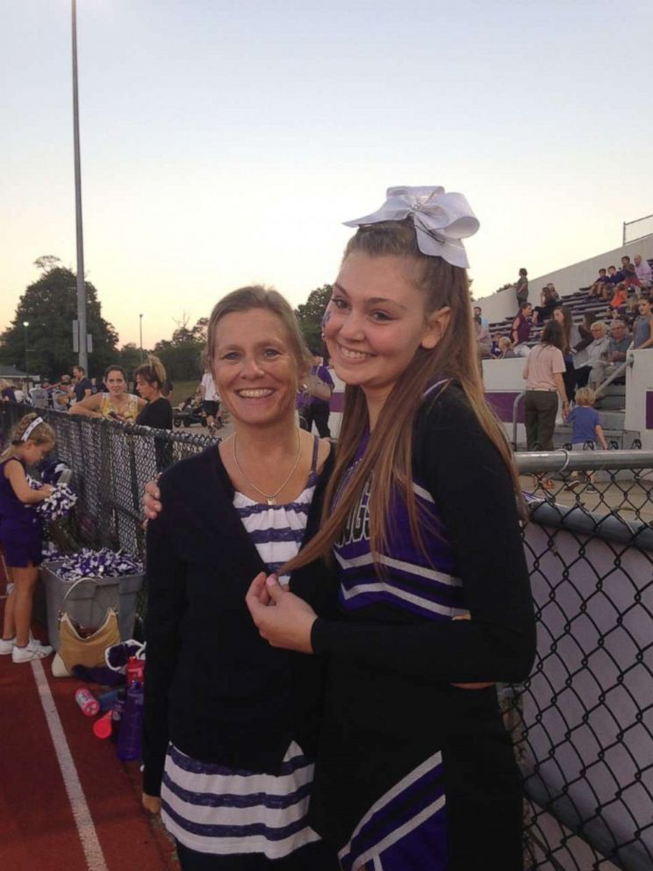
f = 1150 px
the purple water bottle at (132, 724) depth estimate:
11 ft
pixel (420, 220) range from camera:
7 ft
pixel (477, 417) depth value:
7 ft
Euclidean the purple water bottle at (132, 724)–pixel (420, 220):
7 ft
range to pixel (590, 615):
7 ft
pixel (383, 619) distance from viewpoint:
7 ft
